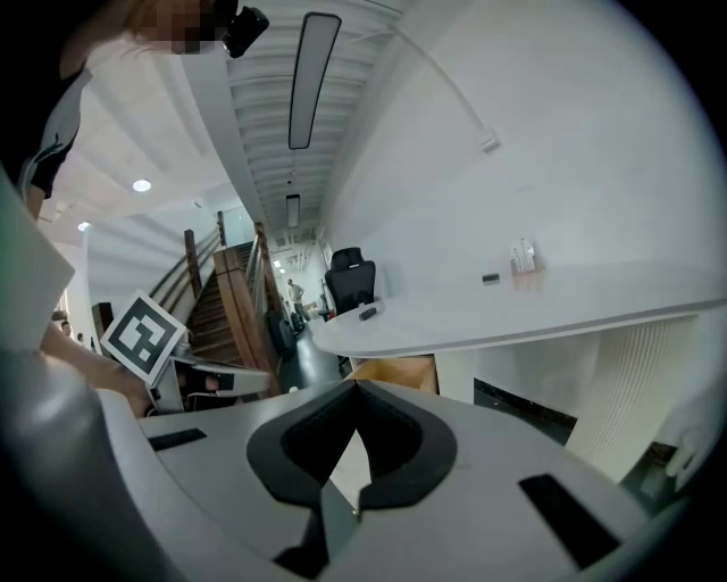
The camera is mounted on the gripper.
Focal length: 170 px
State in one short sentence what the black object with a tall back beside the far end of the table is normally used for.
It is a chair, used for sitting on.
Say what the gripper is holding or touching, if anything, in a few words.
Nothing, the jaws are empty.
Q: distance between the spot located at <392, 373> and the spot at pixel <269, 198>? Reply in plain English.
Roughly 3.15 meters.
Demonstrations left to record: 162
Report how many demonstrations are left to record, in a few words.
162 demonstrations
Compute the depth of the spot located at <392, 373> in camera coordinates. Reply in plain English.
Its depth is about 0.48 meters.
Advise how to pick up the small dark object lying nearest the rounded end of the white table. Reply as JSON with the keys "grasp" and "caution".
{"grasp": "close the jaws gently around its sides from above", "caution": "avoid pushing it off the edge of the table"}
